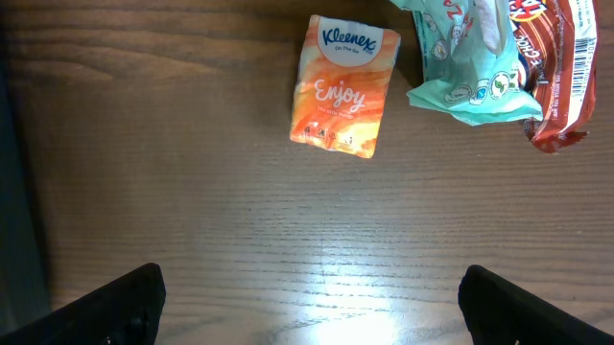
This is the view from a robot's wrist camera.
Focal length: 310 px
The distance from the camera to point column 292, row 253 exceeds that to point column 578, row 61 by 2.3 in.
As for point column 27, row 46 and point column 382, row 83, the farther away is point column 27, row 46.
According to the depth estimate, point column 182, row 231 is 8.9 in from the camera.
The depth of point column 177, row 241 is 9.0 in.
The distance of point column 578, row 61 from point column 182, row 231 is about 10.5 in.
